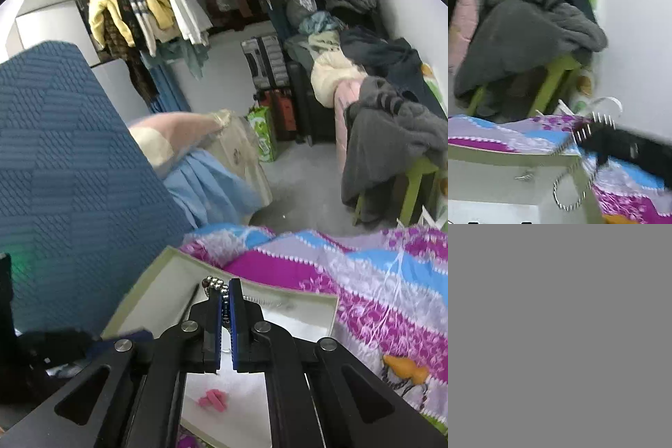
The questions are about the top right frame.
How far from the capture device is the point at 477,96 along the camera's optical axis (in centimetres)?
92.1

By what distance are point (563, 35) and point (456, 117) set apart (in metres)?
0.432

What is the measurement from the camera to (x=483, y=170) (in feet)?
0.778

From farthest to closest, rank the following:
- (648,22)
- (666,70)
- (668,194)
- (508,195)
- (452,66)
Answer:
(452,66) → (648,22) → (666,70) → (668,194) → (508,195)

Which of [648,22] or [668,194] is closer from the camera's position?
[668,194]

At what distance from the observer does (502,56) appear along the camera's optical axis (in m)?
0.765

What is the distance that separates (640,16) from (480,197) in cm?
82.7

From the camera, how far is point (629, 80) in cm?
89.3

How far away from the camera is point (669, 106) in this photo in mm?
736

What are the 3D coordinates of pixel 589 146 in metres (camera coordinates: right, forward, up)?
(0.017, 0.145, -0.019)

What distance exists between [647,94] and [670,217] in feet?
1.451

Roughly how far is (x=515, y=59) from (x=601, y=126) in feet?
2.107

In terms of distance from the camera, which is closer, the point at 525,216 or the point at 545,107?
the point at 525,216

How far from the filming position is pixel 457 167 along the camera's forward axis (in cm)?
22.5

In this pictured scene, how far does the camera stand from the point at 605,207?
39.4 cm

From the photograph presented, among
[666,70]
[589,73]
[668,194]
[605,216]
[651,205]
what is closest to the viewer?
[605,216]

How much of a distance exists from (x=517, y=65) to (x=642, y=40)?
0.437 m

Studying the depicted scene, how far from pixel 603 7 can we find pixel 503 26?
1.572ft

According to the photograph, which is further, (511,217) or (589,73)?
(589,73)

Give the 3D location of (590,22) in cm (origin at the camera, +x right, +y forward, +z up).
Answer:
(10.8, 79.3, 28.6)

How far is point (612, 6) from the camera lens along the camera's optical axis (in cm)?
97.8

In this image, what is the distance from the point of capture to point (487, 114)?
987 millimetres

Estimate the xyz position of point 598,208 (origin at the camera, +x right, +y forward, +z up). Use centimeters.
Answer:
(3.9, 23.1, -8.9)
